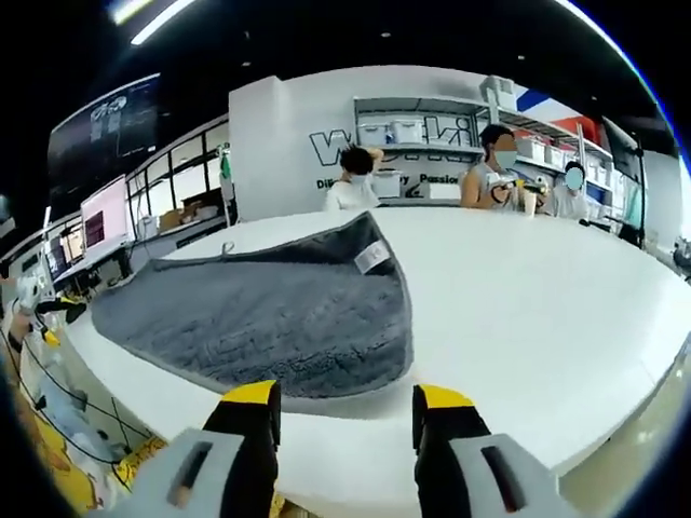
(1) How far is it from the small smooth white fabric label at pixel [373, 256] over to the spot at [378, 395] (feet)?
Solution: 0.7ft.
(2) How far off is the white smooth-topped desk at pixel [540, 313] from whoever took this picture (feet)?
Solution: 0.7ft.
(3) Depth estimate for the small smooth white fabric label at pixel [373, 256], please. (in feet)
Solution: 1.1ft.
